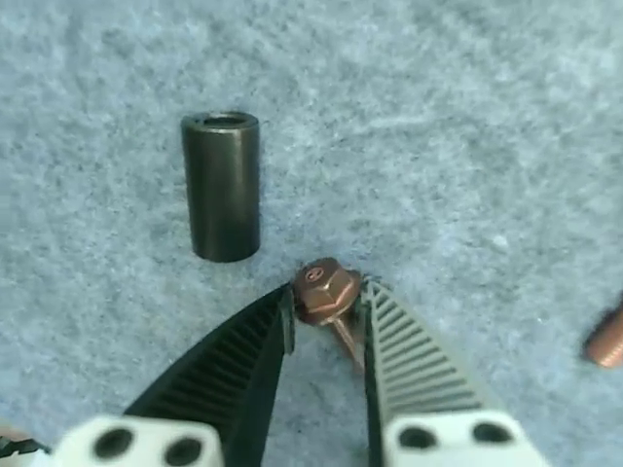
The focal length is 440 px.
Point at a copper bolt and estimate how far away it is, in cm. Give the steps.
Location: (325, 287)
Edges: (298, 315), (351, 313)
Span in the image = sqrt((351 - 298)**2 + (315 - 313)**2) = 53 px
True span ~ 1.5 cm
Distance from the camera = focal length * true span / span in the image = 440 * 1.5 / 53 = 12.5 cm
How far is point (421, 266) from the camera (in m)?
0.121
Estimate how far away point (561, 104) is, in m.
0.099
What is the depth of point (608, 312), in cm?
12.2
